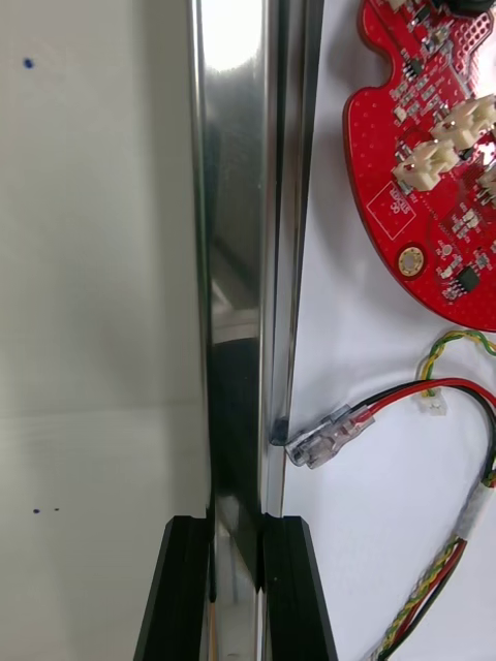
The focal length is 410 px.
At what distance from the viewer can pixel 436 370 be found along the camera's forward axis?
12.9 centimetres

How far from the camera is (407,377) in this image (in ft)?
0.431

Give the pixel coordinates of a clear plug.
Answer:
(324, 433)

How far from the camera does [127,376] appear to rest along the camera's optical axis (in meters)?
0.115

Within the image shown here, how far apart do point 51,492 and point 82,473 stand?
12mm

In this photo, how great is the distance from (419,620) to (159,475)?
145mm

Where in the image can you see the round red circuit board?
[434, 155]

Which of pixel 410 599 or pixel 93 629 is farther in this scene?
pixel 410 599

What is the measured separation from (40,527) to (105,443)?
0.040m

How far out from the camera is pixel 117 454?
0.409 feet

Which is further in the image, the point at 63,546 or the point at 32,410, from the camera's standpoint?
the point at 63,546

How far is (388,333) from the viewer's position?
12.5 cm

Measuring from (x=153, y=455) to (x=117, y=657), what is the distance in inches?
4.00

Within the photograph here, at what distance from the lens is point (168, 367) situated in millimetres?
116

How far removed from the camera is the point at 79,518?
133 mm

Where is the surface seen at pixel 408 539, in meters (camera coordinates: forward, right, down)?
(0.158, 0.066, 0.082)

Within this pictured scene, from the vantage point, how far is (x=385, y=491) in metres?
0.146

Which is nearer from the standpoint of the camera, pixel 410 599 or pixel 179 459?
pixel 179 459

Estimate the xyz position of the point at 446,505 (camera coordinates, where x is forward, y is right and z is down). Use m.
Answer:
(0.153, 0.078, 0.066)
